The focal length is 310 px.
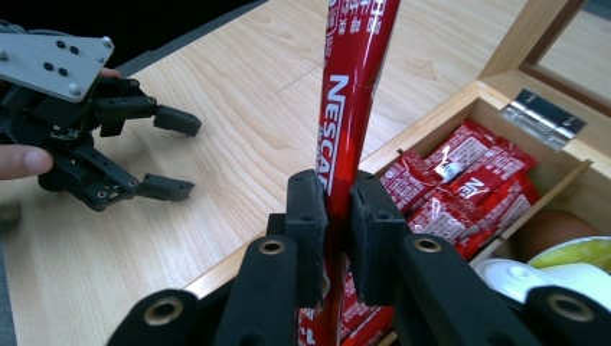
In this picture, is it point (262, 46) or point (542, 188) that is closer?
point (542, 188)

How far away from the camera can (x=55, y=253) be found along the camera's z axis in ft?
0.873

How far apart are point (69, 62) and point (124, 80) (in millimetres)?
78

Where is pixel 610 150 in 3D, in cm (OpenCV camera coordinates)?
(16.3, -1.2, 16.6)

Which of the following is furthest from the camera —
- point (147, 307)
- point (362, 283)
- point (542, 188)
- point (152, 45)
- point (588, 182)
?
point (152, 45)

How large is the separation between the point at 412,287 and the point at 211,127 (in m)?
0.286

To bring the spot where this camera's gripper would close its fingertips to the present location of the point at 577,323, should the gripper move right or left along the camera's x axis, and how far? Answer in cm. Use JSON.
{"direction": "right", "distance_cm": 3.5}

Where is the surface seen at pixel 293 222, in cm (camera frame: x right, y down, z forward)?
(-0.3, 1.2, 7.5)

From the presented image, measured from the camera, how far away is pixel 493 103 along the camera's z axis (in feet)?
0.643

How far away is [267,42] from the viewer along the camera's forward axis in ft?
1.231

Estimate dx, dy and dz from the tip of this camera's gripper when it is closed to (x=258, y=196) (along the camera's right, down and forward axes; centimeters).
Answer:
(-4.8, 1.4, 15.5)

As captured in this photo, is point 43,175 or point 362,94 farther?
point 43,175

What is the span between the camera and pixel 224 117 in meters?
0.320

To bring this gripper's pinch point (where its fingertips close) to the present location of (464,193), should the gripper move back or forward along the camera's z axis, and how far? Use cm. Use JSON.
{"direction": "forward", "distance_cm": 7.1}

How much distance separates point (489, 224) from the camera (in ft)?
0.552

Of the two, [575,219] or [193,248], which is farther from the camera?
[193,248]

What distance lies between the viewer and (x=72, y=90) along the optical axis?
18.9cm

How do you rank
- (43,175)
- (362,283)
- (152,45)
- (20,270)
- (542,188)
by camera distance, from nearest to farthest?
(362,283)
(542,188)
(43,175)
(20,270)
(152,45)

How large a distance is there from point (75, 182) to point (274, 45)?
0.252m

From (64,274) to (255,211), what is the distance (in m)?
0.165

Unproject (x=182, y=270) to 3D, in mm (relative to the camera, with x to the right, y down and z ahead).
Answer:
(-95, 76, 243)

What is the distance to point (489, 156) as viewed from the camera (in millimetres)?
195

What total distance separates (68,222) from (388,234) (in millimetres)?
312

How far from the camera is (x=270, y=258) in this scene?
6.5 centimetres

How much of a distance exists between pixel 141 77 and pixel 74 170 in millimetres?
196

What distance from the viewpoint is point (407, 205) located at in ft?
0.563

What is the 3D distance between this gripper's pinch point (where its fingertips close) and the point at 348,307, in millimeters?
84
